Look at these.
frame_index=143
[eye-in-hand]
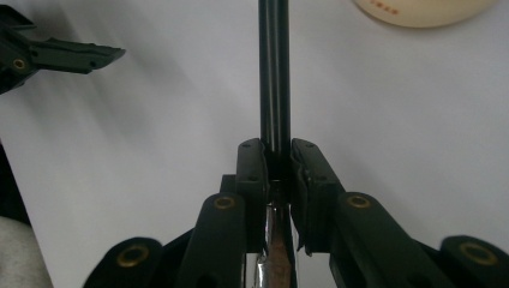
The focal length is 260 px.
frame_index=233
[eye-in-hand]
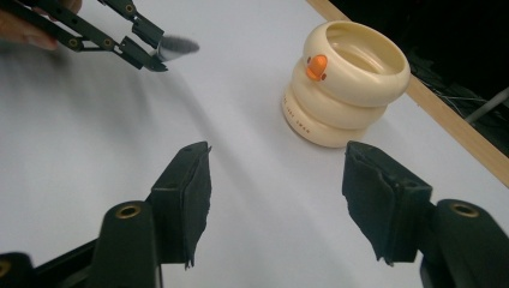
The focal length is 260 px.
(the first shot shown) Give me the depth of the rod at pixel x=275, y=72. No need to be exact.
Around 89 millimeters
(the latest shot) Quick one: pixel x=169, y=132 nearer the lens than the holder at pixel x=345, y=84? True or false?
False
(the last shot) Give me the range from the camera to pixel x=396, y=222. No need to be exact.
Around 70 millimeters
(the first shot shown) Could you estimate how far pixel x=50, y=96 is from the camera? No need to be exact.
Around 217 millimeters
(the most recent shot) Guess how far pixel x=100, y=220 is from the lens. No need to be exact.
Around 196 millimeters
